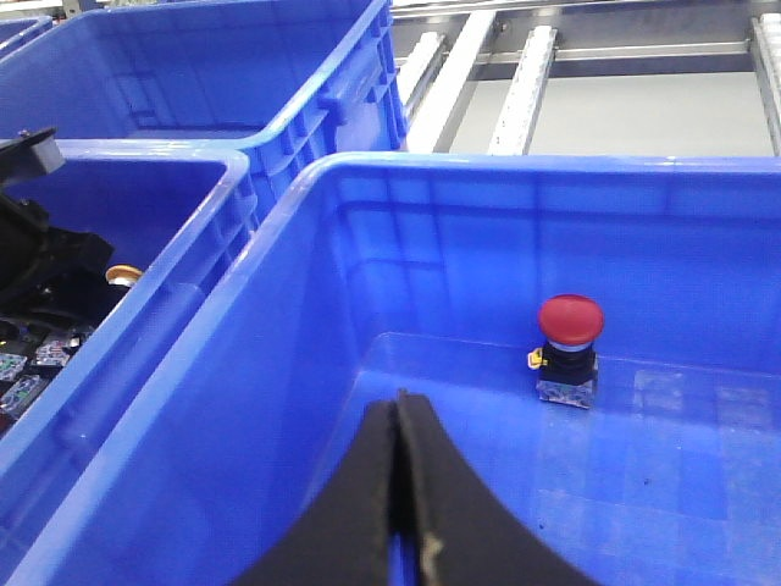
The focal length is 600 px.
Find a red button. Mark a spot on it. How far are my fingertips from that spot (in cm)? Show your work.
Where the fingertips would meet: pixel (398, 443), depth ≈ 11.7 cm
Red button: pixel (570, 318), depth ≈ 34.6 cm
Ahead = object depth - fingertip depth = 34.6 - 11.7 = 22.9 cm
Right of the fingertips ≈ 10.1 cm
Down from the fingertips ≈ -1.0 cm
Total distance = √(ahead² + right² + down²) = √(22.9² + 10.1² + (-1.0)²) = 25.0 cm
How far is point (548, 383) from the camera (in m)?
0.378
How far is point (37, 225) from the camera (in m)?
0.367
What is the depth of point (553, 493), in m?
0.349
